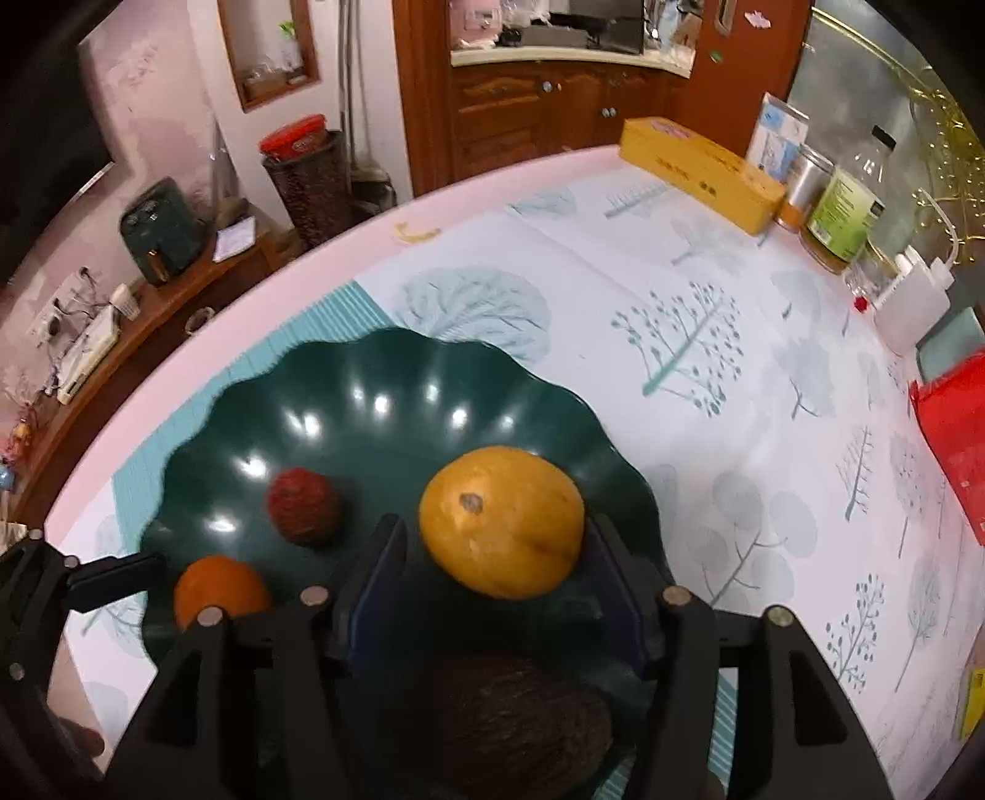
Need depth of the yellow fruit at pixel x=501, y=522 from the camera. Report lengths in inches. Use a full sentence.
The depth of the yellow fruit at pixel x=501, y=522 is 4.0 inches.
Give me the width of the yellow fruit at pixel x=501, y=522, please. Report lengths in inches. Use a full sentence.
The width of the yellow fruit at pixel x=501, y=522 is 2.1 inches.
